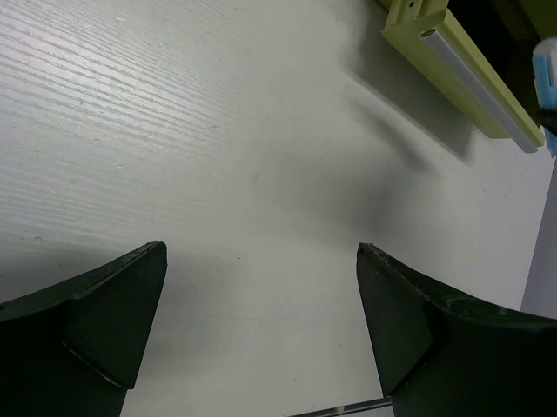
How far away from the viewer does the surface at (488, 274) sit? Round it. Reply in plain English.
Depth: 53 cm.
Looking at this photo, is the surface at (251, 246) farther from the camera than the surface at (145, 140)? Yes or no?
Yes
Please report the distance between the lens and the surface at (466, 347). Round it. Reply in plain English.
Approximately 7 cm.
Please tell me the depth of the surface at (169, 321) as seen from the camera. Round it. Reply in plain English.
Approximately 23 cm.
